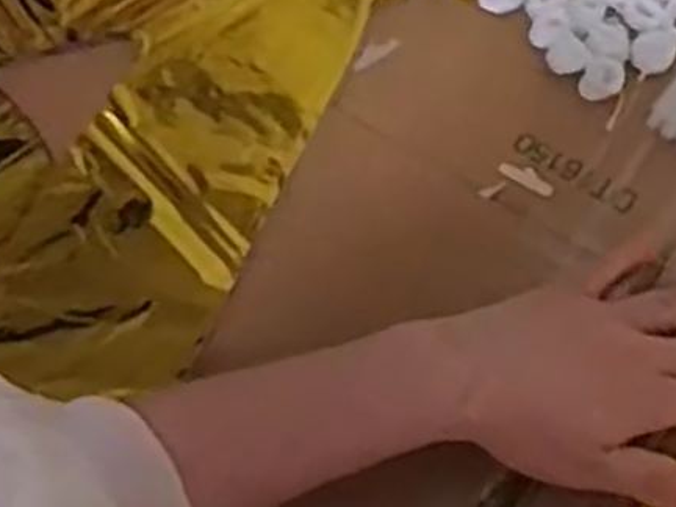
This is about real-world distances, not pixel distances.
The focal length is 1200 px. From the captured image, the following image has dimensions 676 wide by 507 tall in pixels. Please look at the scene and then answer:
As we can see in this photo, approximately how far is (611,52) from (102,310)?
10.65 inches

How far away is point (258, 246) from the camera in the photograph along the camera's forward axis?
55.6cm

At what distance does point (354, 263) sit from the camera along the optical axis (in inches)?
21.54

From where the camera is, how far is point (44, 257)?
22.40 inches

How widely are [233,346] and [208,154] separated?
3.93 inches

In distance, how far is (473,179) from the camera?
561 millimetres

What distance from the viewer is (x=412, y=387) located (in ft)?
1.54

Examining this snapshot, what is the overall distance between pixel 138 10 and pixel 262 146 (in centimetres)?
11.1

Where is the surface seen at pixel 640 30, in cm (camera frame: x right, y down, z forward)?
(15.2, -11.2, 58.2)

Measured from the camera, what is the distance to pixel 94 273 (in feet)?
1.84

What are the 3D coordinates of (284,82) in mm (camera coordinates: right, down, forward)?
(-26, -85, 592)

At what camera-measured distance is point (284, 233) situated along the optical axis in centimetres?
55.8

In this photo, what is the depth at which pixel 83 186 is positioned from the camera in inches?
22.83

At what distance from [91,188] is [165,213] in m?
0.04

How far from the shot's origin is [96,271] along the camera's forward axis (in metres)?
0.56

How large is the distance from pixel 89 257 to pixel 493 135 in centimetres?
19.7

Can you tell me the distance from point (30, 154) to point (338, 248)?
161 mm

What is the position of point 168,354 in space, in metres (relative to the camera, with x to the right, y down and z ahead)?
(-0.072, 0.043, 0.534)
